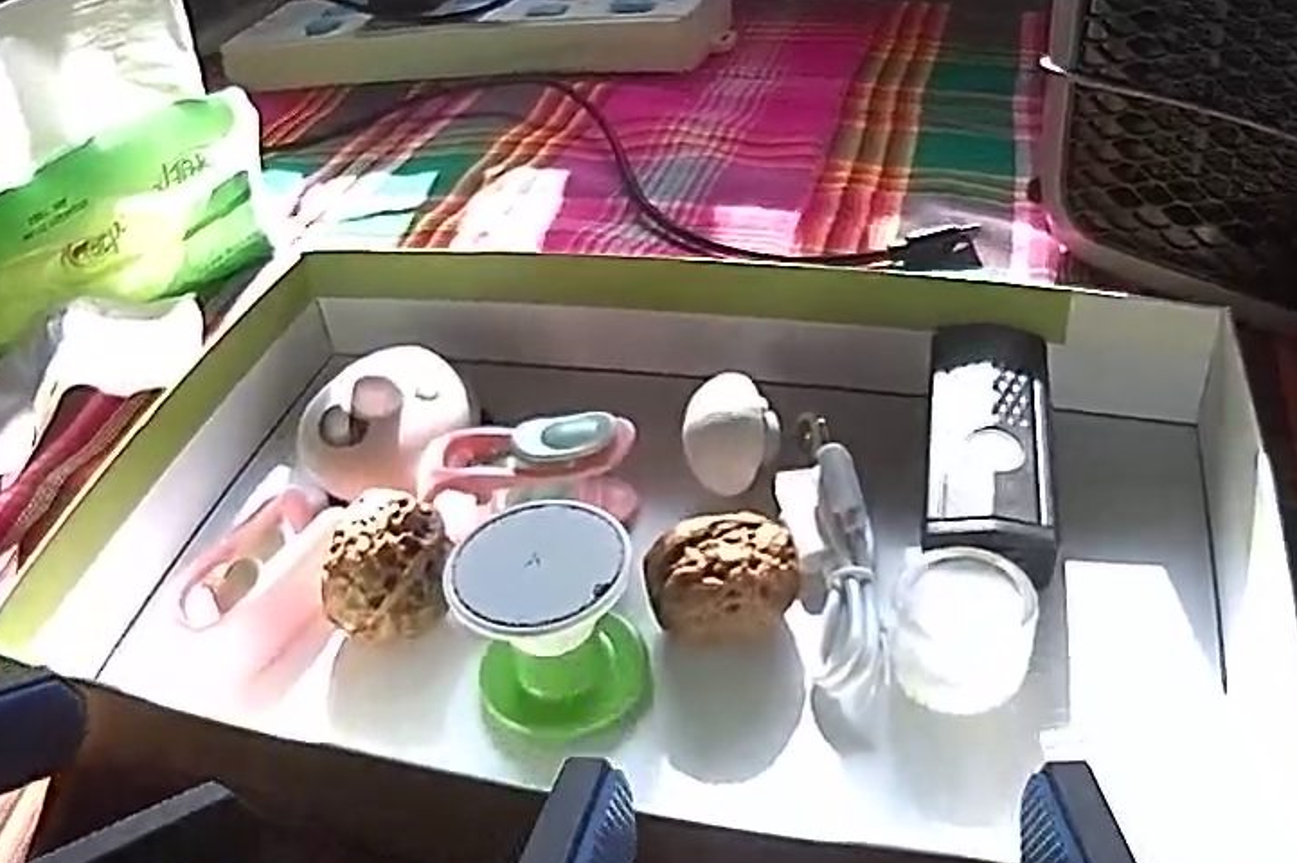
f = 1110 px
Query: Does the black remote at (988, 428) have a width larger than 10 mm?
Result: yep
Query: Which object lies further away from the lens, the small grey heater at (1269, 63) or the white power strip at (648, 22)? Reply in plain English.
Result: For the small grey heater at (1269, 63) versus the white power strip at (648, 22), the deeper object is the white power strip.
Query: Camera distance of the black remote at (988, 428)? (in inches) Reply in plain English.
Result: The black remote at (988, 428) sits 9.0 in from the camera.
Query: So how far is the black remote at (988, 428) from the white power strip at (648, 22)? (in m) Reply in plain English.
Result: The distance from the black remote at (988, 428) to the white power strip at (648, 22) is 0.300 m.
